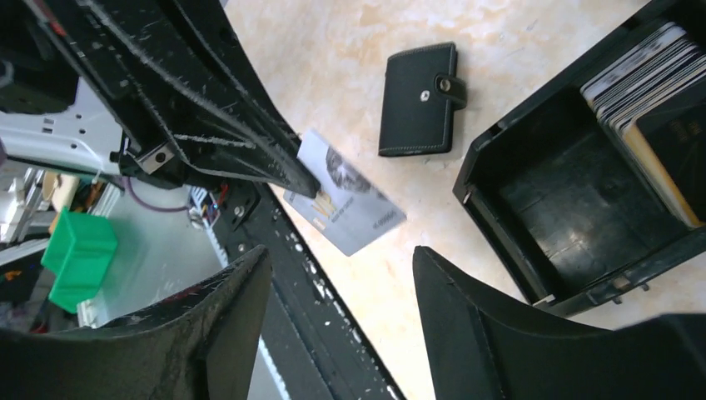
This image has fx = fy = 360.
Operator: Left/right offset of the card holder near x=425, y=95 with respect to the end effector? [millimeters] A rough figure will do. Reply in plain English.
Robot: Centering the tool tip on the card holder calls for a sideways translation of 72 mm to the right.
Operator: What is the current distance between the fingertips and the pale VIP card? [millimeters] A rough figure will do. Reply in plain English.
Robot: Straight-line range from the fingertips to the pale VIP card: 25 mm.
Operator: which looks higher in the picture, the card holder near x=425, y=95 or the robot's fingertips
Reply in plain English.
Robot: The card holder near x=425, y=95 is higher in the picture.
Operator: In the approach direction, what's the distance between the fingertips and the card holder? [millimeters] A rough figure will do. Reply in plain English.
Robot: Measured along the approach axis, the fingertips are short of the card holder by 213 mm.
